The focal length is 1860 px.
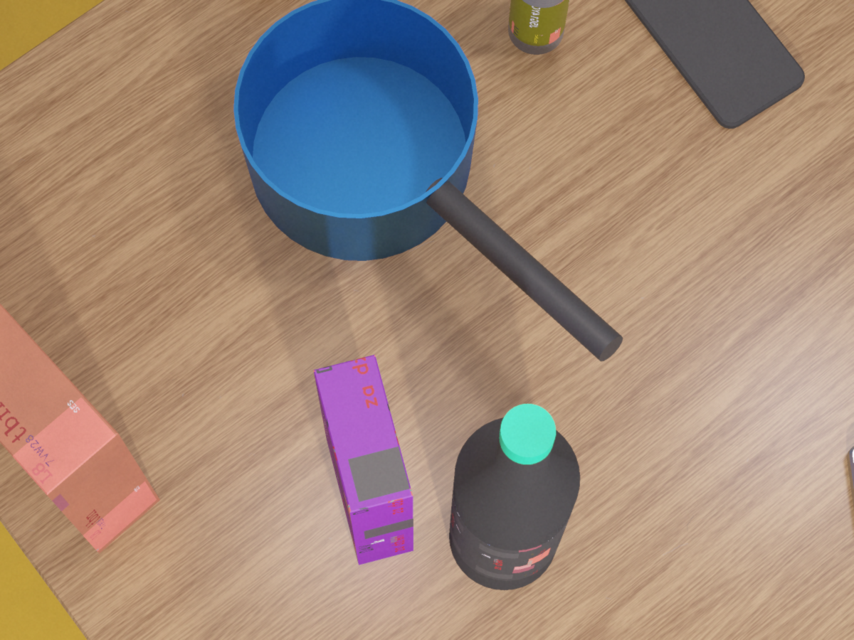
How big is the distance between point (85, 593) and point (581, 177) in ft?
1.533

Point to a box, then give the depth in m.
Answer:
(366,459), 1.126 m

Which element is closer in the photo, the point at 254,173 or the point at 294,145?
the point at 254,173

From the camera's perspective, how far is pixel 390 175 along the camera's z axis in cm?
137.2

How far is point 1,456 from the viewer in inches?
51.61

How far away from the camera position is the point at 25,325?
1.340m

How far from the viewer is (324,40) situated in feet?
4.485

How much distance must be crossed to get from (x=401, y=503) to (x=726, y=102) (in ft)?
1.463

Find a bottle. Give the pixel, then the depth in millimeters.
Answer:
(512, 498), 1076 millimeters

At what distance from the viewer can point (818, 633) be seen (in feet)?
4.187

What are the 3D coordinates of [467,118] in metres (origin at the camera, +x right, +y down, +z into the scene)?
(0.029, -0.147, 1.351)

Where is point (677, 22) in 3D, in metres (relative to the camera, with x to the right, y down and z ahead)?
(0.189, -0.225, 1.407)

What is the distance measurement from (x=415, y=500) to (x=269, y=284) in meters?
0.192

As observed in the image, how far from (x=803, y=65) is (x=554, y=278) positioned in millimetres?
310

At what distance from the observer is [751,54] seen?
4.590 feet

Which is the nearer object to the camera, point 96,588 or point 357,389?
point 357,389

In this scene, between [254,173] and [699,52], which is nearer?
[254,173]

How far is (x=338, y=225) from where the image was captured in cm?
128.1

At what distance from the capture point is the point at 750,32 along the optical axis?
1405 mm
